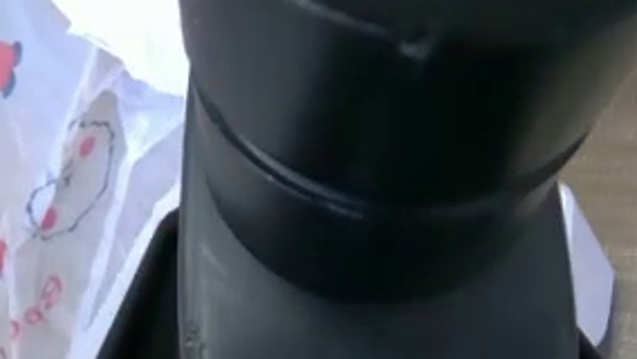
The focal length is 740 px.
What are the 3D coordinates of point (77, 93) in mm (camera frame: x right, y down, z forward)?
(-135, -48, 409)

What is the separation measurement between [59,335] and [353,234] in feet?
1.143

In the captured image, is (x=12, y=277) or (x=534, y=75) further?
(x=12, y=277)

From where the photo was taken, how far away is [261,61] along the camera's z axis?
0.049 meters

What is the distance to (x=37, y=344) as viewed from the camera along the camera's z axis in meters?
0.364

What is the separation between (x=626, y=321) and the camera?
25.8cm

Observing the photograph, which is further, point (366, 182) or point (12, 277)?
point (12, 277)

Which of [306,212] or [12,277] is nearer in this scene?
[306,212]

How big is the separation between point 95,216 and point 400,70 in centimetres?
38.9

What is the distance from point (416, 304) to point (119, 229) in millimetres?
354

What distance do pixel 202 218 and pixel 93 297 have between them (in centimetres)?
33.6

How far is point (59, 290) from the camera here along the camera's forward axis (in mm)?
383

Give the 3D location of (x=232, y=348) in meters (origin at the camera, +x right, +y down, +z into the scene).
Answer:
(-0.008, 0.016, 0.068)

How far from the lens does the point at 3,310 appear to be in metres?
0.367

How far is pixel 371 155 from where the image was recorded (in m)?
0.051

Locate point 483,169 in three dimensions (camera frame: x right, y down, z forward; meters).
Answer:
(0.011, -0.001, 0.053)

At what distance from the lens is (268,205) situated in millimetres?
62

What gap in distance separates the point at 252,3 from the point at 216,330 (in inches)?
1.36

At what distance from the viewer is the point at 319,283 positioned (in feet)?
0.224

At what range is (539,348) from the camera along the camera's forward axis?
72mm
